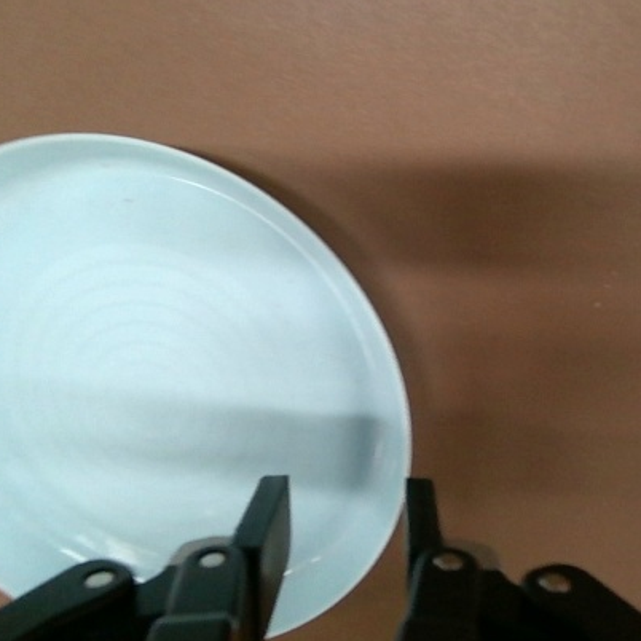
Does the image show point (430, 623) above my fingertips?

No.

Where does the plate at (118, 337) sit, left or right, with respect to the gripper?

Left.

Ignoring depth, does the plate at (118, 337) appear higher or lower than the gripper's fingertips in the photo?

Higher.

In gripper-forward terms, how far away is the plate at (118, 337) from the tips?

0.050 meters.

